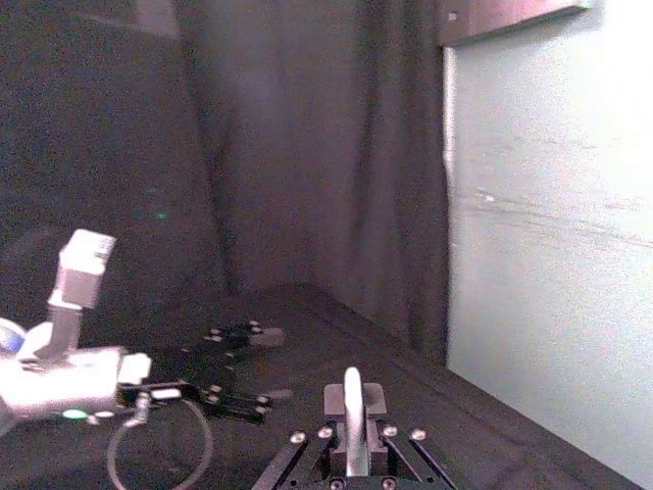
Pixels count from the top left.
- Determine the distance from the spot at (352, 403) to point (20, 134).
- ~718 mm
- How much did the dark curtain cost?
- I can't tell the curtain's price from this photo.
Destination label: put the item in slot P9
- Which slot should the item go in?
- Slot P9
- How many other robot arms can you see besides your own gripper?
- I can see one other robot arm.
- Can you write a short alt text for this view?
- A robot gripper points across a dark surface toward dark curtains, with a second robot arm at left and a pale wall at right.
